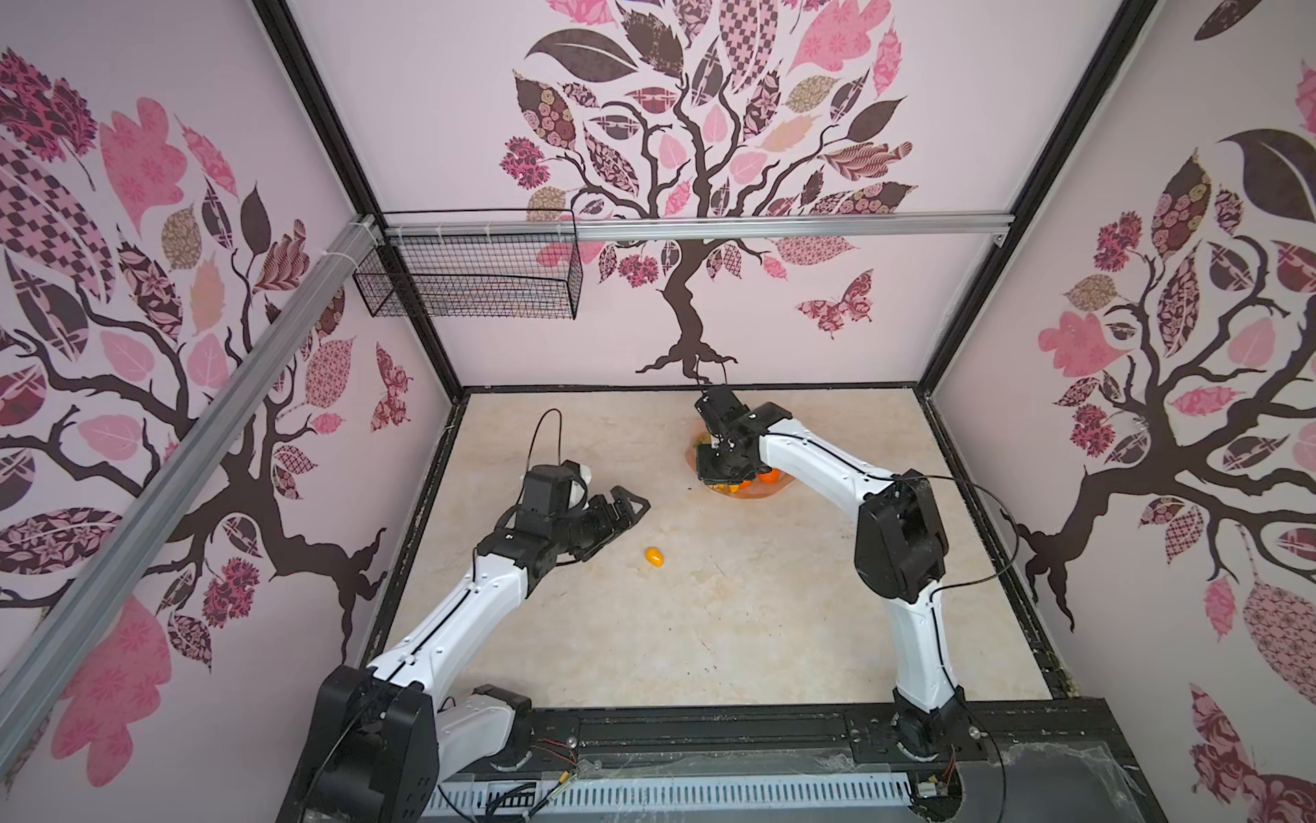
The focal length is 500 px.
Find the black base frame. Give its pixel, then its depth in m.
(1057, 756), 0.742 m
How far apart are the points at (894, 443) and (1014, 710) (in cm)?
54.0
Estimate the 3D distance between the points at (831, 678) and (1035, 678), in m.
0.336
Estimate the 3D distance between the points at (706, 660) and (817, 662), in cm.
18.7
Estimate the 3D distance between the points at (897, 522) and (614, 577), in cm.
55.3
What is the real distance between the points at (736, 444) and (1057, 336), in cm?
62.6
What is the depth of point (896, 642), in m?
0.636
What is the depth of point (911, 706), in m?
0.661
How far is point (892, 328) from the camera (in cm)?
117.9
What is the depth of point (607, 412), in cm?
120.0
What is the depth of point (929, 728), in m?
0.648
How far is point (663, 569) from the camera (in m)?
0.945
